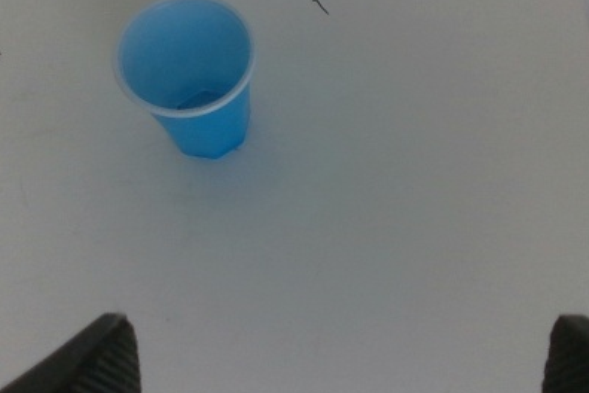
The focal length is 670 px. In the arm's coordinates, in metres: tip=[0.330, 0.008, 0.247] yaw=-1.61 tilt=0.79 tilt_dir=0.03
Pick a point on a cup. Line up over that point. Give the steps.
Cup: at (185, 55)
Going straight down, the gripper lands: below the image
Gap right in the image ≈ -0.090 m
Gap up in the image ≈ 0.201 m
Image right, in the arm's axes = (cos(yaw), sin(yaw)) = (cos(-1.61), sin(-1.61)) = (-0.039, -0.999)
Image up, in the arm's axes = (-sin(yaw), cos(yaw)) = (0.999, -0.039)
Move = gap right × image right + gap up × image up = -0.090 × (-0.039, -0.999) + 0.201 × (0.999, -0.039) = (0.204, 0.082) m
Target = tip + move = (0.330, 0.008) + (0.204, 0.082) = (0.534, 0.090) m
Distance to move = √(0.204² + 0.082²) = 0.220 m
Already lined up (within 0.02 m)? 0.220 ≥ 0.02, so no
